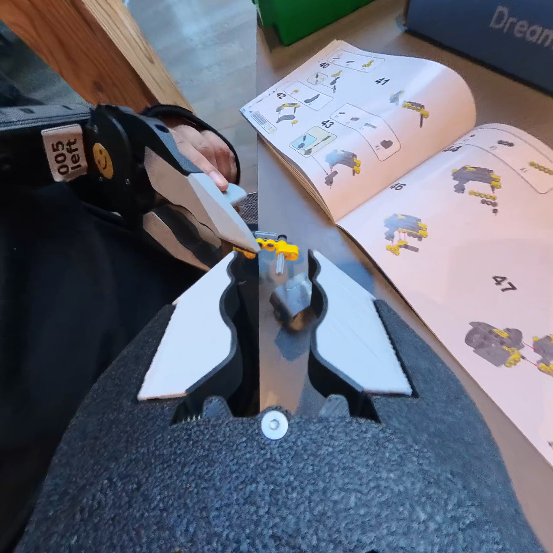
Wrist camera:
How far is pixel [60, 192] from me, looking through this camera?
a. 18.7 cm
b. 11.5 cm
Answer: a. 18.7 cm
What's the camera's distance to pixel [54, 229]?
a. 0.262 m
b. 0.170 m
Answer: b. 0.170 m
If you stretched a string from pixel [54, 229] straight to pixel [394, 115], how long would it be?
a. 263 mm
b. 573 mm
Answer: a. 263 mm
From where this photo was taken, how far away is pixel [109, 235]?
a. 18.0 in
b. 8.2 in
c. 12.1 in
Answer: b. 8.2 in
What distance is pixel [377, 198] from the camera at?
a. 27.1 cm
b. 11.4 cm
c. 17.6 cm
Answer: c. 17.6 cm
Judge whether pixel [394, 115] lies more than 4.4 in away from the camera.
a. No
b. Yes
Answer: b. Yes
